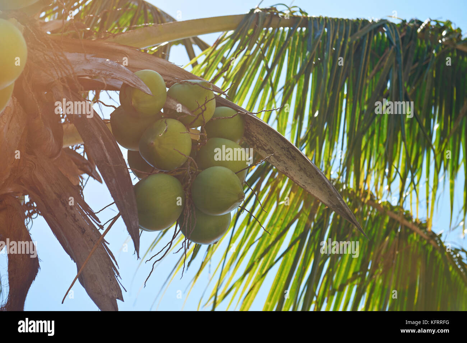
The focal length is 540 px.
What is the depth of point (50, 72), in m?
2.070
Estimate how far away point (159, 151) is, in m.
1.950
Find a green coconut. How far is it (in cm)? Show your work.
Position in the image: (158, 201)
Opposite edges: (153, 230), (163, 174)
Apparent size = √((163 - 153)² + (230 - 174)²) = 57 px
True size ≈ 20.8 cm
Depth = focal length × true size / apparent size = 540 × 20.8 / 57 = 197.1 cm
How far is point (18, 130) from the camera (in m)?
2.036
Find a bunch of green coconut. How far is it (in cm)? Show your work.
Position in the image: (181, 156)
Opposite edges: (146, 69), (212, 243)
Apparent size = √((212 - 146)² + (243 - 69)²) = 186 px
True size ≈ 69.9 cm
Depth = focal length × true size / apparent size = 540 × 69.9 / 186 = 202.9 cm
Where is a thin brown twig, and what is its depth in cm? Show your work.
Position in the image: (90, 255)
Opposite edges: (61, 302), (118, 213)
Apparent size = √((118 - 61)² + (302 - 213)²) = 106 px
True size ≈ 37.5 cm
Depth = focal length × true size / apparent size = 540 × 37.5 / 106 = 191.0 cm
